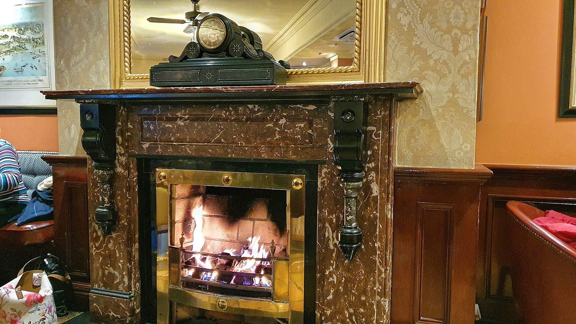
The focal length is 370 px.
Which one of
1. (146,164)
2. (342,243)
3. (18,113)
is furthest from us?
(18,113)

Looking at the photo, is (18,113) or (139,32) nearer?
(139,32)

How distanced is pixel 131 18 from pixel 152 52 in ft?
0.80

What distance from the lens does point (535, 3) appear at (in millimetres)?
2193

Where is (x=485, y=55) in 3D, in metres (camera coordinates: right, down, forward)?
(1.20, -0.65, 2.26)

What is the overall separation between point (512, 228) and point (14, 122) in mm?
3651

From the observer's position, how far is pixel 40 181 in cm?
281

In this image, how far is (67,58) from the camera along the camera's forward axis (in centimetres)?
216

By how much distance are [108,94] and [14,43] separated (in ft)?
6.38

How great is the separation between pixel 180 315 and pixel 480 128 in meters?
2.10

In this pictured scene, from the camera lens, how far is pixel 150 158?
6.63 ft

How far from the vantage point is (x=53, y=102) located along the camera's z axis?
9.58 feet

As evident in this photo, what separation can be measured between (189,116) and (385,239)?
3.68 feet

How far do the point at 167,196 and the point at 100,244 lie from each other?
0.51 metres

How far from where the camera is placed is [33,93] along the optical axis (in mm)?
2965

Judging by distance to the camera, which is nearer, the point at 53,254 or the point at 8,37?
the point at 53,254

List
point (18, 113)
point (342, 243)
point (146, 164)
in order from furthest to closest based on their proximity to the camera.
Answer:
1. point (18, 113)
2. point (146, 164)
3. point (342, 243)

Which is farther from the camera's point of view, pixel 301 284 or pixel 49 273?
pixel 49 273

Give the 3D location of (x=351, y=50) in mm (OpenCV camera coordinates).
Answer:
(304, -531, 1771)

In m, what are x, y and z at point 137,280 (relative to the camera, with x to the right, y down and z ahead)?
(-0.84, 0.66, 2.07)

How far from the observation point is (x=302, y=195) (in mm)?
1788

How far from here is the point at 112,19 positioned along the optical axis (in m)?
2.06

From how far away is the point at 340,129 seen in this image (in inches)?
62.4
